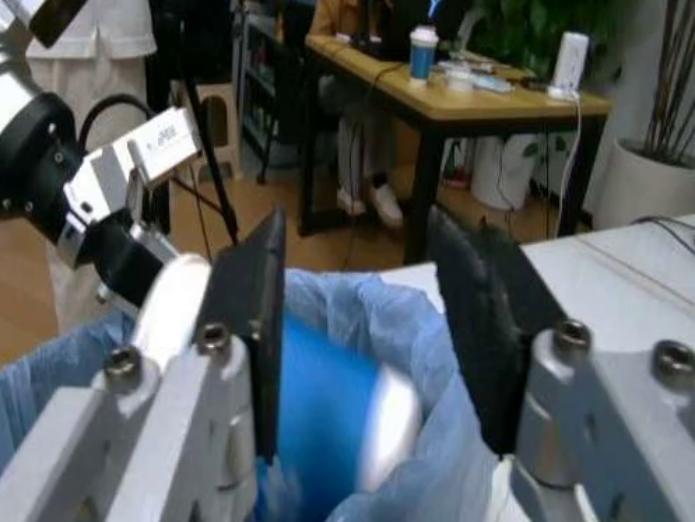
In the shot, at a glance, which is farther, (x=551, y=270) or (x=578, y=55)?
(x=578, y=55)

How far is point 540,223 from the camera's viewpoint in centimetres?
276.0

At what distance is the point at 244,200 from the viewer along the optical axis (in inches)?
100.91

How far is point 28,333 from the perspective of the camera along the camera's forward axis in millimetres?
1539

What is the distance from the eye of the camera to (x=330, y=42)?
195.0 centimetres

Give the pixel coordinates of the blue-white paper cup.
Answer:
(329,419)

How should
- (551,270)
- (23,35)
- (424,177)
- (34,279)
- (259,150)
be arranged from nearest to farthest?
(23,35), (551,270), (424,177), (34,279), (259,150)

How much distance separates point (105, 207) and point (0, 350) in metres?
1.596

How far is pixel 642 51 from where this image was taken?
8.480 feet

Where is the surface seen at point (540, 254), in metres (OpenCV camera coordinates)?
(0.260, -0.008, 0.637)

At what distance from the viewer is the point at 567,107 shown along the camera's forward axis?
1.544 m

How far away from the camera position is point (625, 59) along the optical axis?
8.725 feet

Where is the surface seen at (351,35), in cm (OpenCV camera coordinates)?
(1.6, -75.7, 201.8)

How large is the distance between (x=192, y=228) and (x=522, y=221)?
74.28 inches

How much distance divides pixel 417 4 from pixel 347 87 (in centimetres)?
51.9

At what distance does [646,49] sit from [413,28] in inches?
64.51

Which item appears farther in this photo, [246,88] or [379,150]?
[246,88]

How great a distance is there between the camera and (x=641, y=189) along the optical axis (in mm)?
2184
